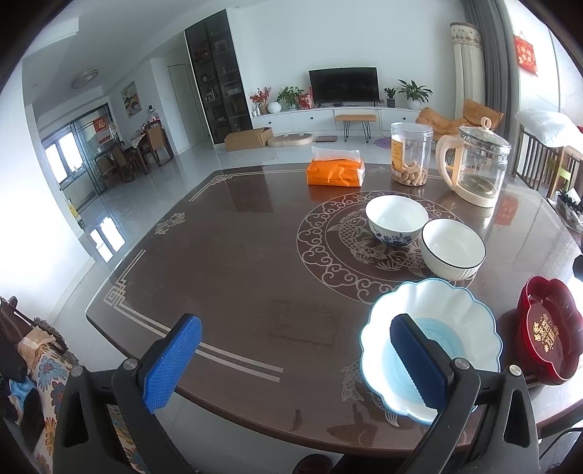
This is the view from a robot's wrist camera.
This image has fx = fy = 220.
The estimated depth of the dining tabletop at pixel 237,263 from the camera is 0.41 meters.
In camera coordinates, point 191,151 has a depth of 3.71 meters.
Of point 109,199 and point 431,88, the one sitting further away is point 109,199.
